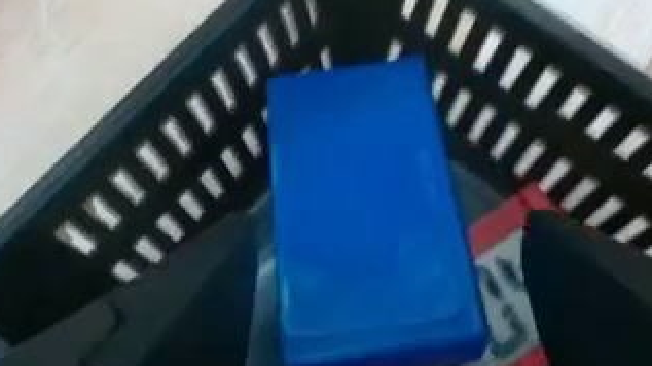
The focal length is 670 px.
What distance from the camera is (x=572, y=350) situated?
91 millimetres

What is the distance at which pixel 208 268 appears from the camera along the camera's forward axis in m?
0.083

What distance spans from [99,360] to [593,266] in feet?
0.193

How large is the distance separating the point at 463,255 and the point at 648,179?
0.045m

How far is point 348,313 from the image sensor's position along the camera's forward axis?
0.119 meters

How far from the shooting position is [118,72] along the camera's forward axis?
0.611ft

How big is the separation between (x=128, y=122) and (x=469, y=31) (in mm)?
72

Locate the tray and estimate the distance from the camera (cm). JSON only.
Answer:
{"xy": [120, 233], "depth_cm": 13.7}

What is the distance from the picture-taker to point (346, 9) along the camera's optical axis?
5.87 inches

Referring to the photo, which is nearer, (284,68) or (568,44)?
(568,44)

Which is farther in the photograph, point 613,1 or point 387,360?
point 613,1

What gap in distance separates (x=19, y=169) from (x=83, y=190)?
0.065 metres

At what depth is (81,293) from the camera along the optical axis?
0.135m

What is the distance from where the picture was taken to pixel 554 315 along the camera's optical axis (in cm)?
9.7

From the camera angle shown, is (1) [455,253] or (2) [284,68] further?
(2) [284,68]

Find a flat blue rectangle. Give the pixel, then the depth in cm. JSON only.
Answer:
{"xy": [365, 239], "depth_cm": 12.4}

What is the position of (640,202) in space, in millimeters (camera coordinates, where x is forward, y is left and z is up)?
(140, -67, -4)

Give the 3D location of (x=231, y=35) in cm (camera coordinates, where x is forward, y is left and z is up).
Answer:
(13.0, 1.9, 2.9)

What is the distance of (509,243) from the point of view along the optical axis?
15.5 centimetres
